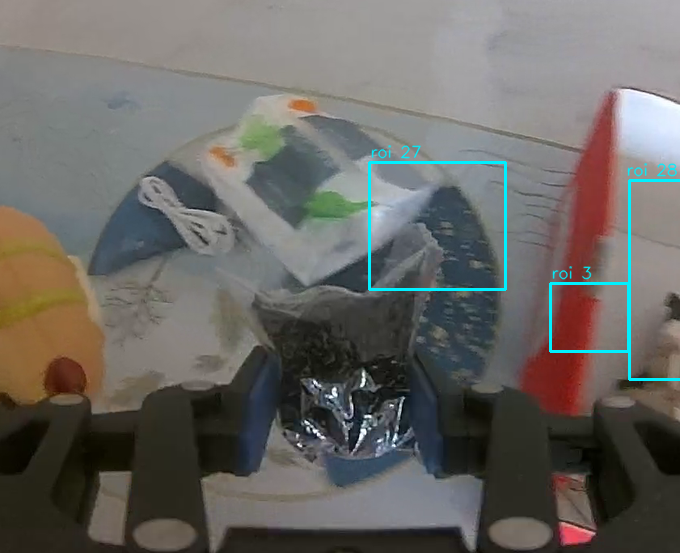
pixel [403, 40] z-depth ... 43.7 cm
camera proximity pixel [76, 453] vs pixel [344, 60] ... Pixel [76, 453]
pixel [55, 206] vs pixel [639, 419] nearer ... Pixel [639, 419]
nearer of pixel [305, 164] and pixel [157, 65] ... Pixel [305, 164]
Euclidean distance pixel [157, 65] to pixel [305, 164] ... 19.2 cm
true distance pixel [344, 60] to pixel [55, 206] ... 23.4 cm
